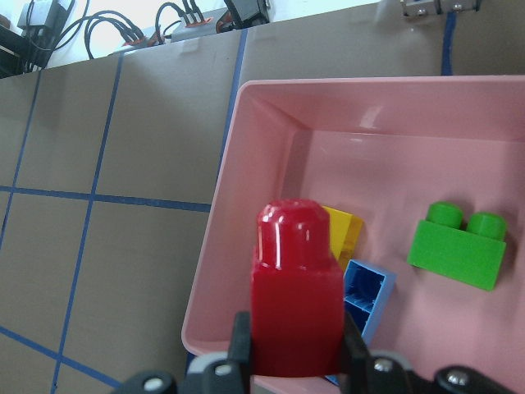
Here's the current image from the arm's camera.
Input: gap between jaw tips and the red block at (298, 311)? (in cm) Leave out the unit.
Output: 2.9
